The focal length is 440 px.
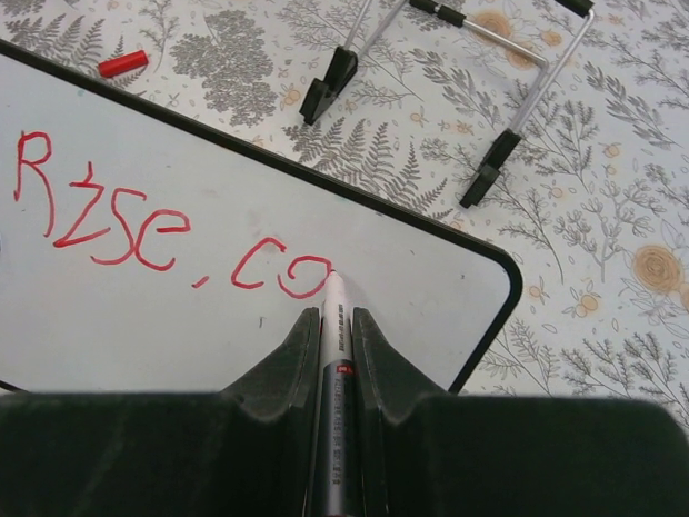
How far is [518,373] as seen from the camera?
31.6 cm

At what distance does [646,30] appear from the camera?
418 millimetres

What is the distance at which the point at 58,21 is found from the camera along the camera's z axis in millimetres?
405

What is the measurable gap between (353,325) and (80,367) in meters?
0.195

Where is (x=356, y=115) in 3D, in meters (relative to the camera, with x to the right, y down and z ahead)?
(0.010, -0.125, 0.380)

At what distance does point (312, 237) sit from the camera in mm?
204

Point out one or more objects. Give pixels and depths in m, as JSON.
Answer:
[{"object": "slim white-barrelled marker pen", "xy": [333, 351], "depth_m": 0.119}]

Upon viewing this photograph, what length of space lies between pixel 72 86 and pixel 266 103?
0.202 meters

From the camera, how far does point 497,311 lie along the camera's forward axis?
202 mm

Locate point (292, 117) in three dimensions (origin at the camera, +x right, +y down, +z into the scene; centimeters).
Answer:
(-4.5, -12.2, 37.8)

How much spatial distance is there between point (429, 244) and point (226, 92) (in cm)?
27.4

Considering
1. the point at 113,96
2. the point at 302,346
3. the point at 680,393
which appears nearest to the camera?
the point at 302,346

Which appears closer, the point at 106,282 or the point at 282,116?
the point at 106,282

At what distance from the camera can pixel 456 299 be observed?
0.203 m

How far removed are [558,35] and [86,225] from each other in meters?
0.434

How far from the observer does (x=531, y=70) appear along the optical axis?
400 mm

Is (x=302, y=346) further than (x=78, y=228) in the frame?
No

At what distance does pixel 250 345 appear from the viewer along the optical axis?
0.225 m
